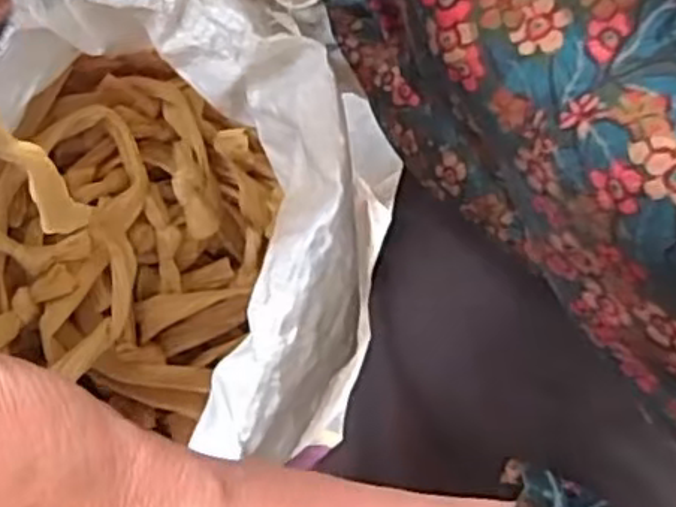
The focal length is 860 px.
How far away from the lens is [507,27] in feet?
0.77

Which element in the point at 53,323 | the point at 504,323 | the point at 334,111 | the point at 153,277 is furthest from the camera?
the point at 153,277

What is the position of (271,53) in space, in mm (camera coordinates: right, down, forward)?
(-35, -106, 453)

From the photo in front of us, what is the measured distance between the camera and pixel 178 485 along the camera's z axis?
0.24 m

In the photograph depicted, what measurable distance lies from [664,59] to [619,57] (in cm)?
1.0

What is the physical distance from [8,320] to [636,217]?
1.400ft

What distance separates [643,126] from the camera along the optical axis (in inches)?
8.43

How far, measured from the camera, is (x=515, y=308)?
1.290 ft

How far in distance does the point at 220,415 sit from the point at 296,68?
0.18 m

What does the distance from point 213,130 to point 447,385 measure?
28.7cm

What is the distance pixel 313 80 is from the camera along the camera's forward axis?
44.3cm

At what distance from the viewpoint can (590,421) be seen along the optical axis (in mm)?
363

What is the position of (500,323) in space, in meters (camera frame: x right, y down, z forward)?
(0.066, 0.029, 0.393)

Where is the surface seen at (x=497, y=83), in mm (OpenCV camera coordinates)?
(41, -46, 239)

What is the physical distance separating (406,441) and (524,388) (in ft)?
0.18

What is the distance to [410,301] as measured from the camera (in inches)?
16.62

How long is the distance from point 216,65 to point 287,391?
18.4 cm

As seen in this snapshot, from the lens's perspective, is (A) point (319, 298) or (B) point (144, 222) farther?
(B) point (144, 222)

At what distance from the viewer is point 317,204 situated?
0.43 m

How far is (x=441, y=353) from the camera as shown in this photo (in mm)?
401

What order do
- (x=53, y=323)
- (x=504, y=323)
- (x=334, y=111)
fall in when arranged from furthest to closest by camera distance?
(x=53, y=323) → (x=334, y=111) → (x=504, y=323)

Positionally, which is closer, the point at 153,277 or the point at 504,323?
the point at 504,323

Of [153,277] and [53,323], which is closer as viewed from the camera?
[53,323]
